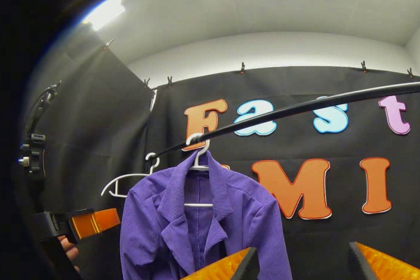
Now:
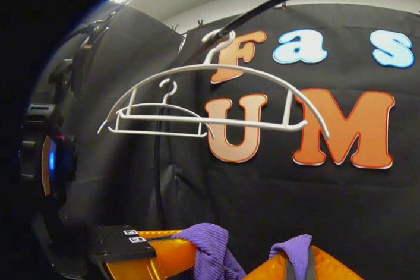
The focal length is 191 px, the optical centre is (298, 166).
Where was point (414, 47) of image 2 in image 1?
[349, 109]
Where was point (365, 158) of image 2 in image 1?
[309, 212]
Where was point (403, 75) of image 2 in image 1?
[337, 139]
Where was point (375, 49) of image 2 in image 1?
[316, 117]
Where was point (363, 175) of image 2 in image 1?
[311, 224]
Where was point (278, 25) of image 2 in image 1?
[237, 92]
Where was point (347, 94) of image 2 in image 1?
[292, 163]
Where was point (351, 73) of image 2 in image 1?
[295, 143]
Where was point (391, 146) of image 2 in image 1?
[329, 200]
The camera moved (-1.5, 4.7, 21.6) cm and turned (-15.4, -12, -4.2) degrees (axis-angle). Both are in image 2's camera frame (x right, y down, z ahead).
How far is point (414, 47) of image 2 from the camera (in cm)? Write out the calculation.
In image 1: (349, 109)
Lens distortion: too large to triangulate
Depth ≈ 59.6 cm
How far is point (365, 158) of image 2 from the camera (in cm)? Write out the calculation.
In image 1: (309, 212)
Lens distortion: too large to triangulate
Depth ≈ 67.9 cm
